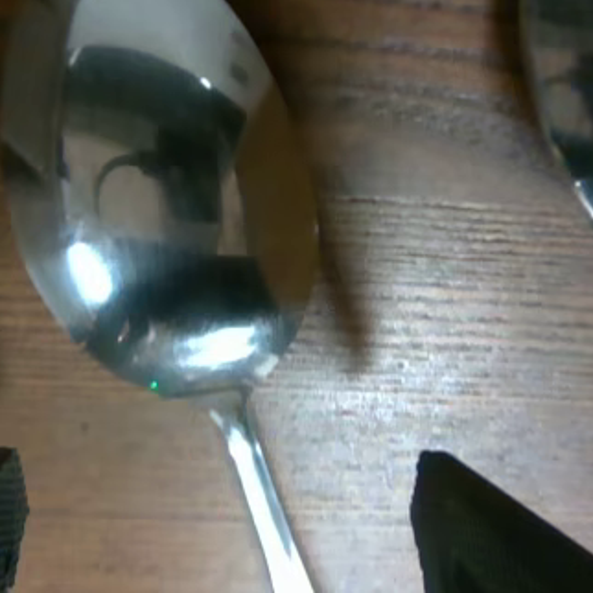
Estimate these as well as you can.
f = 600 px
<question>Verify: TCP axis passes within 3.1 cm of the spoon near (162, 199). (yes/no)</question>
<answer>No</answer>
